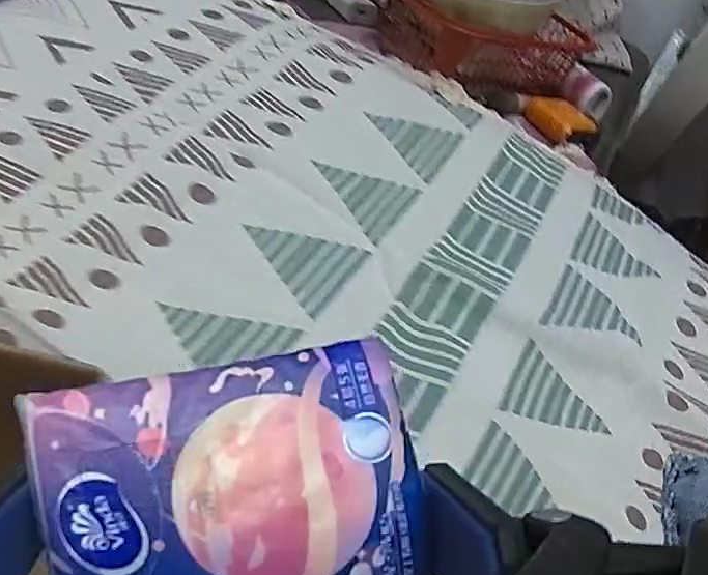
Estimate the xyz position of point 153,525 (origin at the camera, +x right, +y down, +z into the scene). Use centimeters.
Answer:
(-3.2, 4.0, 12.1)

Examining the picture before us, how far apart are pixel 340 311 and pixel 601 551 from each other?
0.348m

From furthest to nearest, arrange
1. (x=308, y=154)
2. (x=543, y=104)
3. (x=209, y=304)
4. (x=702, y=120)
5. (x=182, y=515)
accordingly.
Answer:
(x=702, y=120)
(x=543, y=104)
(x=308, y=154)
(x=209, y=304)
(x=182, y=515)

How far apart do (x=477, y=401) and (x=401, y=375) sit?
0.044 meters

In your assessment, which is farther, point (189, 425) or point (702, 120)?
point (702, 120)

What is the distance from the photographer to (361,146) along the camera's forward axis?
54.5 cm

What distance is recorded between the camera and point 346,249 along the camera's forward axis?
1.553 ft

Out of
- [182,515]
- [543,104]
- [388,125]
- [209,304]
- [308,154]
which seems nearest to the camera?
[182,515]

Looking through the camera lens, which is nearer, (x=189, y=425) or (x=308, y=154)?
(x=189, y=425)

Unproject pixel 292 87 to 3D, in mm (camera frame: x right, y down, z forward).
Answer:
(-44, -150, 567)

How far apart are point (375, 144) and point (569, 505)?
289 millimetres

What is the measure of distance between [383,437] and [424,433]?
0.860ft

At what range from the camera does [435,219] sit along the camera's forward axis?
516 mm

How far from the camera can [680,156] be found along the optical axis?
1002mm

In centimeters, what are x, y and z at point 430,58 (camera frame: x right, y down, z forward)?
(6.9, -19.5, 64.1)

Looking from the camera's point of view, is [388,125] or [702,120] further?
[702,120]

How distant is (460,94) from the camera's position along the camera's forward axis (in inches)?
24.94

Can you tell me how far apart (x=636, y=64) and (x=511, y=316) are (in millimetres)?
620

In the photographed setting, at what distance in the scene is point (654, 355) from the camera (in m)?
0.490

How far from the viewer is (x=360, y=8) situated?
30.02 inches

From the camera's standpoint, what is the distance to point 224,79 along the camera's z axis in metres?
0.551

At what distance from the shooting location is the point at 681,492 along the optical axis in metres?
0.207

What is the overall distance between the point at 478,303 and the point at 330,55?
255 millimetres
